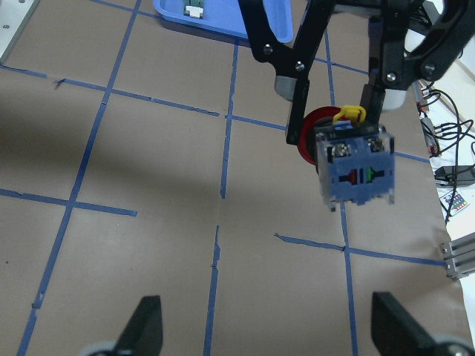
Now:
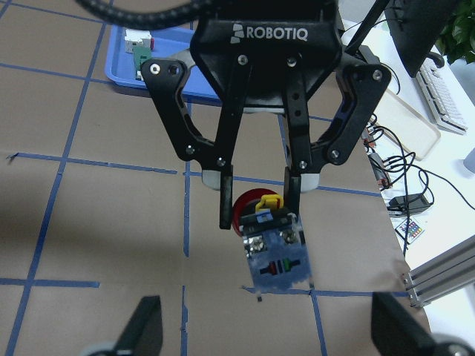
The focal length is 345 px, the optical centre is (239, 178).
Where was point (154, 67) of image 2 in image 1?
out of view
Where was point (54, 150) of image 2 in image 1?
[99, 80]
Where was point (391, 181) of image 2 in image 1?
[440, 149]
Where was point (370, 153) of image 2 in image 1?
[422, 117]
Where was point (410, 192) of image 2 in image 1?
[460, 163]
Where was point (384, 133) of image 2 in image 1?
[439, 98]
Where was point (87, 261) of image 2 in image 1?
[126, 190]
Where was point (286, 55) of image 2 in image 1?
moved
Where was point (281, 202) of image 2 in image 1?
[363, 115]
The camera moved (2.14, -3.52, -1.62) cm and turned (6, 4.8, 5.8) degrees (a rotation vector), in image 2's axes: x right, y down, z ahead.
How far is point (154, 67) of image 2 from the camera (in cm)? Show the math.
Same point in image 1: out of view, so can't triangulate
Depth by eye ≈ 18.8 cm
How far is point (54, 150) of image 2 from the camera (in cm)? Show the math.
Same point in image 1: (99, 80)
Lens distortion: small
With the camera's turn undone = (99, 80) rotated by (-6, -4.8, -5.8) degrees = (60, 131)
Disparity in y = 131 - 150 = -19 px
Pixels from centre = 131 - 178 = -47 px
Depth = (focal length · move down - pixels from centre · move ahead) / disparity = (345 · (-3.52) - (-47) · (-1.62)) / (-19) = (-1214.4 - 76.14) / (-19) = -1290.54 / (-19) = 67.9 cm
